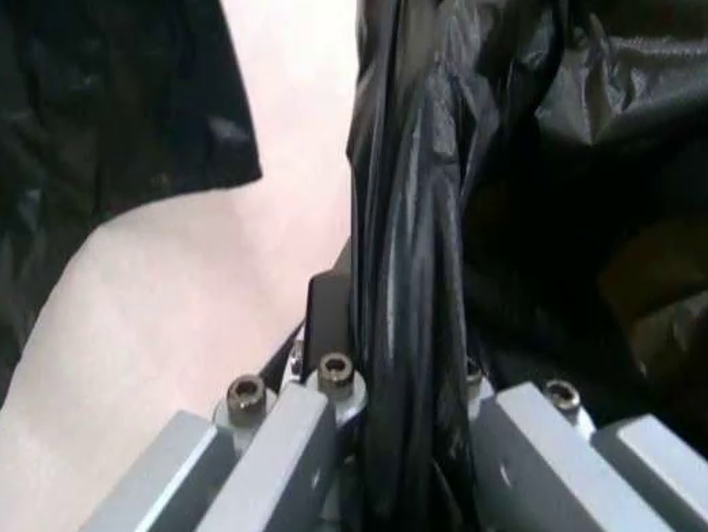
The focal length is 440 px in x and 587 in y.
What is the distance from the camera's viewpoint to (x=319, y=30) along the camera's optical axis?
1.737 ft

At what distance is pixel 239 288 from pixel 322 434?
0.471 meters

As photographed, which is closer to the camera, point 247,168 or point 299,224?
point 247,168

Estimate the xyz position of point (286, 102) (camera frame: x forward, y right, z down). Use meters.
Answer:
(0.518, -0.080, -0.146)

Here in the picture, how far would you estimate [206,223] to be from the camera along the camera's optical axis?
0.474 metres

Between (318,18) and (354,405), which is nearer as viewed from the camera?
(354,405)

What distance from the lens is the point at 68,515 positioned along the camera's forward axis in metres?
0.424

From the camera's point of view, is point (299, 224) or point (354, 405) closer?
point (354, 405)

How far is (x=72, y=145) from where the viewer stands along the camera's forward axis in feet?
1.119

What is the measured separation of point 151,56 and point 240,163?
9.3 centimetres

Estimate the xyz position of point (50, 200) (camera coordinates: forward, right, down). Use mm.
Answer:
(338, -244, -40)

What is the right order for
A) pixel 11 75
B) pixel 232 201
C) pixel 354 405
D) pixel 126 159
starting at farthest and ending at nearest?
pixel 232 201 → pixel 126 159 → pixel 11 75 → pixel 354 405

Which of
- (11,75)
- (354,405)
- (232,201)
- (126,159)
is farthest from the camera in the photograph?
(232,201)

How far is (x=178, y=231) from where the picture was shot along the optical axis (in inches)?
17.61

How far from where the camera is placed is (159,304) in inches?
17.73

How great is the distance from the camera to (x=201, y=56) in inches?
12.99

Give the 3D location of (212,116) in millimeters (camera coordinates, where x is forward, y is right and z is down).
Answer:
(355, -117, -93)

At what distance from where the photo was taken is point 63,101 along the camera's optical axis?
324 millimetres

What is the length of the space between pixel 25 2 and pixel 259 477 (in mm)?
345

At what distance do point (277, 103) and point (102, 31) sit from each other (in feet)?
0.717

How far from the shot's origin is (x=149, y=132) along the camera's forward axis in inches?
14.18

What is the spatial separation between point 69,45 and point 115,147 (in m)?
0.068
